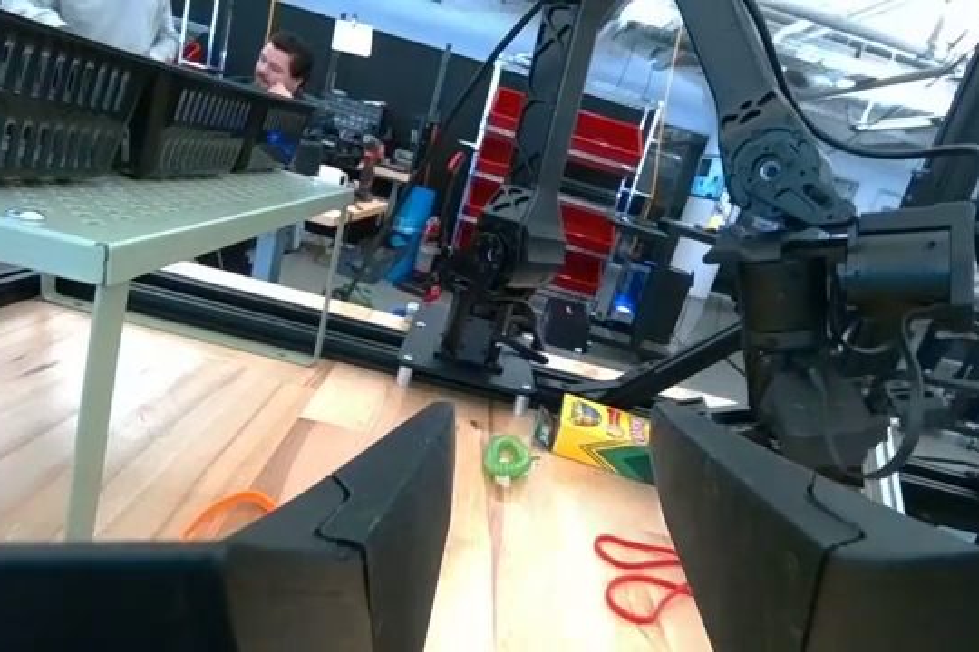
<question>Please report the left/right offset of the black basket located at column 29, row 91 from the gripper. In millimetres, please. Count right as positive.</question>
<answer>-163</answer>
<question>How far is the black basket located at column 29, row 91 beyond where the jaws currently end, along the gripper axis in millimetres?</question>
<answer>105</answer>
